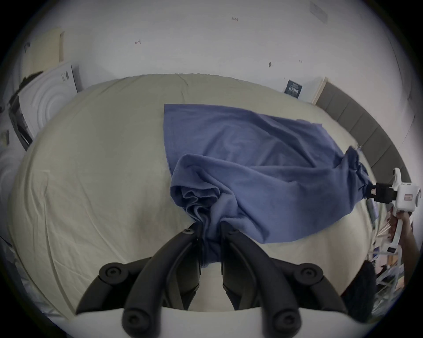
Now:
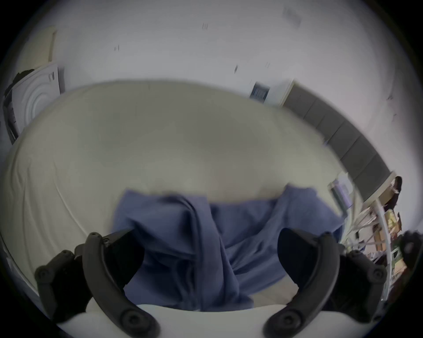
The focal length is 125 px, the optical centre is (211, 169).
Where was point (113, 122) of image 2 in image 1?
[155, 130]
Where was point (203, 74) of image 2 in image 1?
[236, 69]
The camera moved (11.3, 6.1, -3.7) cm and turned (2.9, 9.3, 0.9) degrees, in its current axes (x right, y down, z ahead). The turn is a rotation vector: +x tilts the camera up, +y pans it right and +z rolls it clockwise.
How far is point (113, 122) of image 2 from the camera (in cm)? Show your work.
Same point in image 1: (155, 130)
Lens distortion: too large to triangulate
Depth by eye ≈ 26.3 cm
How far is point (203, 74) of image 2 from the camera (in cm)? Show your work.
Same point in image 1: (236, 69)
Lens distortion: too large to triangulate
Depth by eye ≈ 81.0 cm
